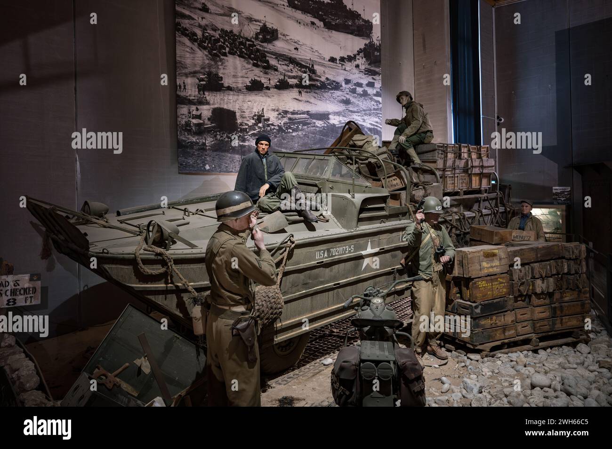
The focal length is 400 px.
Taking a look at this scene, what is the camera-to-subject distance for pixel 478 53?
25.9 ft

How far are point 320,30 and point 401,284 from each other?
561 centimetres

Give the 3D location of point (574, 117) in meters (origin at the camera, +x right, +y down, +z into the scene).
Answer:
(3.64, -1.45, 5.38)

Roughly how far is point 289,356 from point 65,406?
7.71ft

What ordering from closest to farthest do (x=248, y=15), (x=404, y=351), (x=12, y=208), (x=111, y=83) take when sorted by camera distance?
(x=404, y=351), (x=12, y=208), (x=111, y=83), (x=248, y=15)

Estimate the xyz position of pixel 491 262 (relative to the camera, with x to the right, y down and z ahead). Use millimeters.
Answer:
(2278, 462, 4859)

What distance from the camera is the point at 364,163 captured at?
22.1 feet

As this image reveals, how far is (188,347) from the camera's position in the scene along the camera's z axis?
12.7 feet

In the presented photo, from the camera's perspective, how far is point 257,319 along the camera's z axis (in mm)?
3285

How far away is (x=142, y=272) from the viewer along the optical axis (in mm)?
3469

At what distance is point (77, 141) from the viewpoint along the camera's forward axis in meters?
5.51

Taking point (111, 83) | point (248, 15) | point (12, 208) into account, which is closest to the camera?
point (12, 208)

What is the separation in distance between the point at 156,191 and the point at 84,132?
1.30m

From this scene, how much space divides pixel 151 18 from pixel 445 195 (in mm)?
5836

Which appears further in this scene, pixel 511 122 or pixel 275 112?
pixel 275 112

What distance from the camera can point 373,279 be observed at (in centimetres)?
537

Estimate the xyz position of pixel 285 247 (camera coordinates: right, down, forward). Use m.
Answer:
(-0.21, 0.23, 4.09)

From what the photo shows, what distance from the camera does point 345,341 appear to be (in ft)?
11.1

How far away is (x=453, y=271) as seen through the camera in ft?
16.2

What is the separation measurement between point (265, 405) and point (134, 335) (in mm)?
1453

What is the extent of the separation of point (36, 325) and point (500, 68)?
771 centimetres

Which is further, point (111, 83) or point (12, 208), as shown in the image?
point (111, 83)

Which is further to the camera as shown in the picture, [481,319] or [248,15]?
[248,15]
